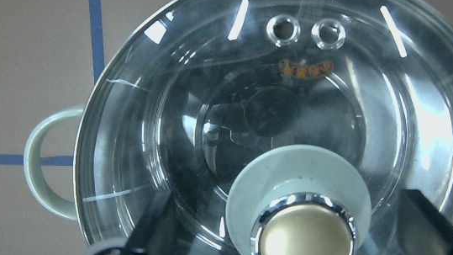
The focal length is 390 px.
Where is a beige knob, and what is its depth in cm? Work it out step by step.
Location: (307, 244)
Opposite edges: (258, 244), (353, 244)
Size in the image = 353 - 258 = 95 px
Actual size ≈ 3.8 cm
Distance from the camera = focal length · actual size / size in the image = 390 · 3.8 / 95 = 15.6 cm
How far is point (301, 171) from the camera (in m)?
0.166
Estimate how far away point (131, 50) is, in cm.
19.5
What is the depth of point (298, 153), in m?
0.172
